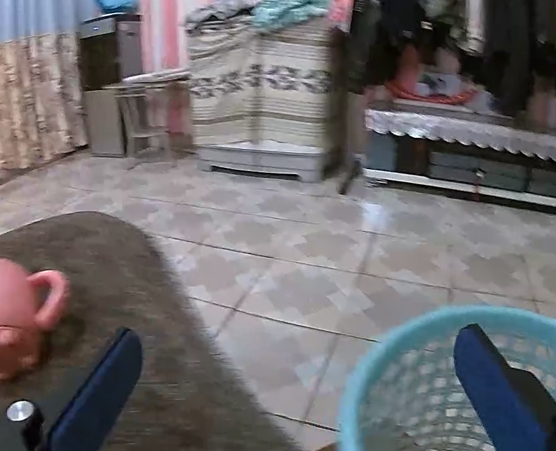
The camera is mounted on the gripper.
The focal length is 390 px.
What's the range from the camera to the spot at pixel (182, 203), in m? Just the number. 1.801
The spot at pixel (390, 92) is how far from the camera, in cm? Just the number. 202.0
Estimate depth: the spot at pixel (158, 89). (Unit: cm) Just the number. 235.5
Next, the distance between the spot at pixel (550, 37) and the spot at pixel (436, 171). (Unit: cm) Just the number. 88.8
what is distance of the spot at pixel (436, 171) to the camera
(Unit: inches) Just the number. 71.2
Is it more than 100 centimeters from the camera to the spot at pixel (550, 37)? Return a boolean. True
